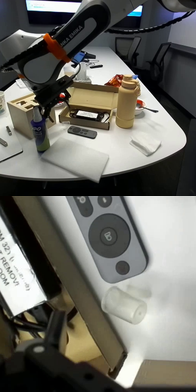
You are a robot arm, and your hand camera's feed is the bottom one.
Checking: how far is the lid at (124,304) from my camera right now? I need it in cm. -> approx. 27.1 centimetres
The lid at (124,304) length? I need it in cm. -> approx. 4.3 centimetres
